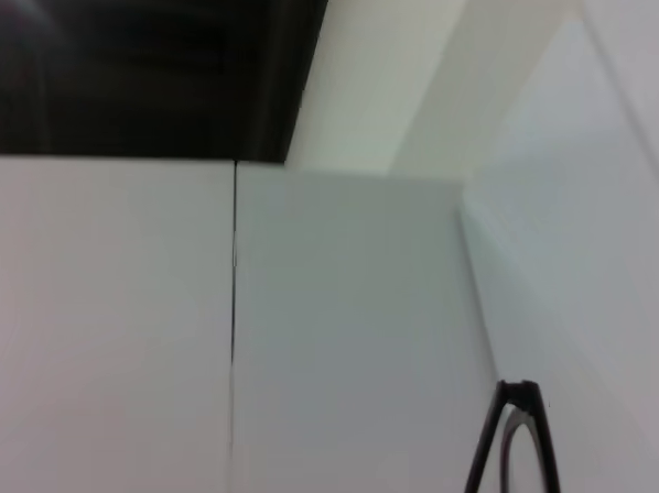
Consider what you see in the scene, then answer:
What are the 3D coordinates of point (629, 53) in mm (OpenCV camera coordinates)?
(267, -172, 593)

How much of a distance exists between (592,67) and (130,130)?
193.3 cm

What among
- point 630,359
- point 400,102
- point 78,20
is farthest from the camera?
point 78,20

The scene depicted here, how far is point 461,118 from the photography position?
928mm

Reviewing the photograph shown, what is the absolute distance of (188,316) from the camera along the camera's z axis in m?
0.768

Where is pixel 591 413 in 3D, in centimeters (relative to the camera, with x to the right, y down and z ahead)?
(24.6, 15.7, 62.6)

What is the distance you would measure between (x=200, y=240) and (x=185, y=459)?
27.3 cm

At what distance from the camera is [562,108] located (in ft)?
2.279

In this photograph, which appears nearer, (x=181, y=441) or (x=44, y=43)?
(x=181, y=441)

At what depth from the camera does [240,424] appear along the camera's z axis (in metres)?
0.709

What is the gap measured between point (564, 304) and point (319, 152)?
1004 mm

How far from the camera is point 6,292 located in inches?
29.45

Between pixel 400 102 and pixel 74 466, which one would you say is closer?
pixel 74 466

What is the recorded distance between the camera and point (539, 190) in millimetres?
732

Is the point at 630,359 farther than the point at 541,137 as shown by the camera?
No

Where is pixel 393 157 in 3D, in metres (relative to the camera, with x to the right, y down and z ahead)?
(0.112, -0.154, 1.156)

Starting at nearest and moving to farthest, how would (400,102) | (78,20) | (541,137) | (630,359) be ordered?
(630,359)
(541,137)
(400,102)
(78,20)

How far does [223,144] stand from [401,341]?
1750 millimetres

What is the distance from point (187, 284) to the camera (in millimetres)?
795

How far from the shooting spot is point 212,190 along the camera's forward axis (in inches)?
34.92

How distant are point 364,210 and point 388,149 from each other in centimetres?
29.1

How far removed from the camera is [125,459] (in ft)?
2.206

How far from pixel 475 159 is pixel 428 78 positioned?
0.201m
